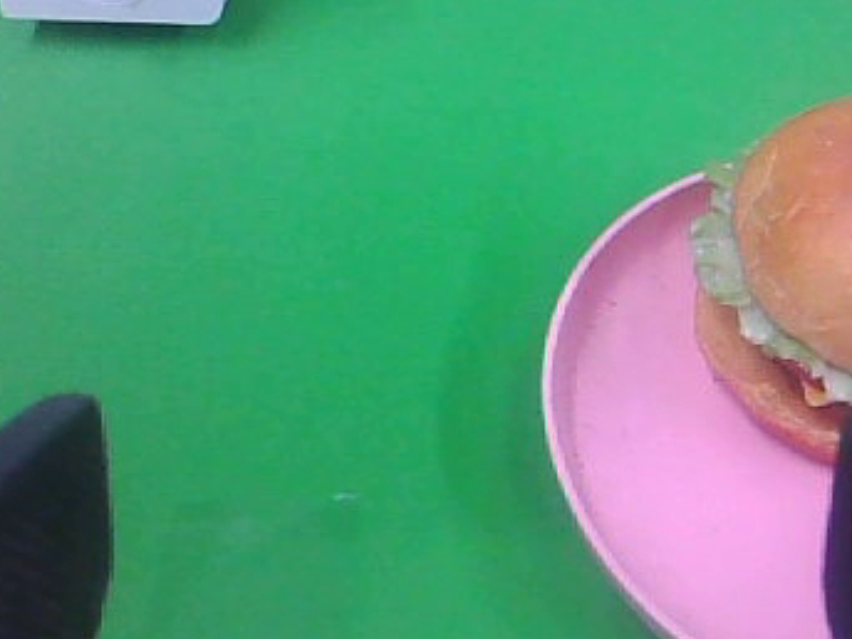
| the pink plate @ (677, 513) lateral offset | Right: 2.5 in. |
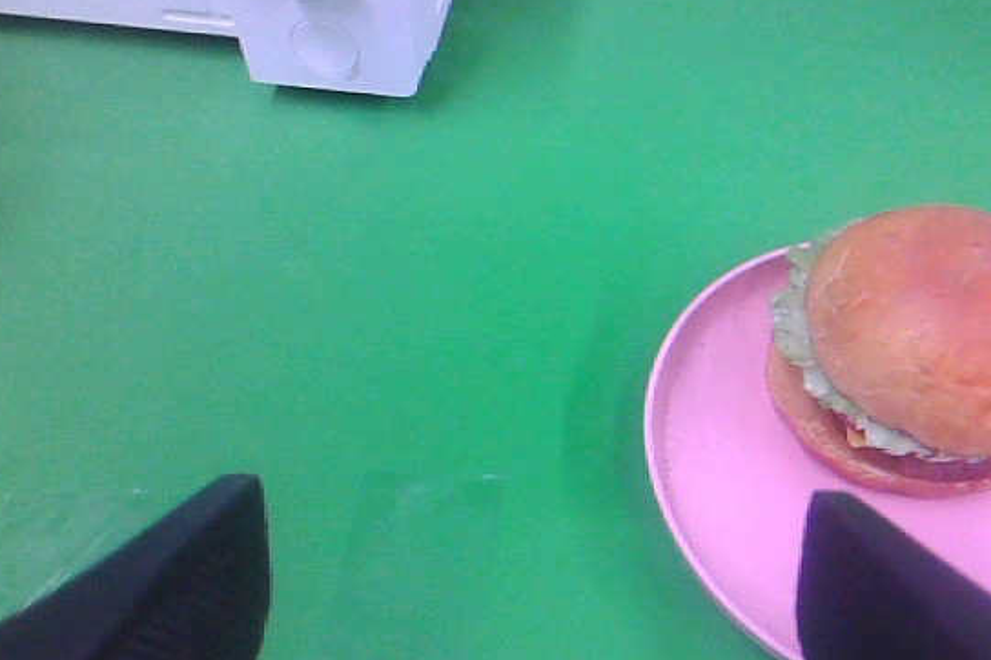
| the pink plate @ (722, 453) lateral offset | Right: 3.2 in. |
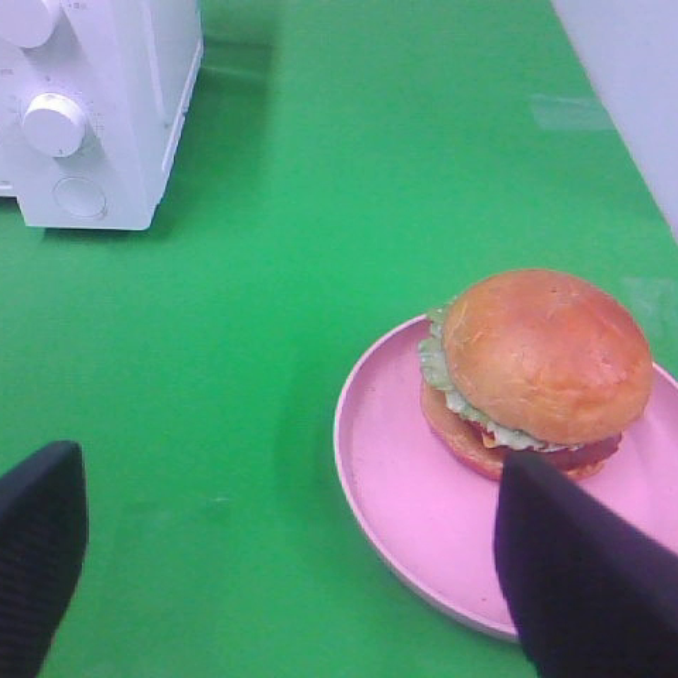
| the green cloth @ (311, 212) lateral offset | Right: 0.8 in. |
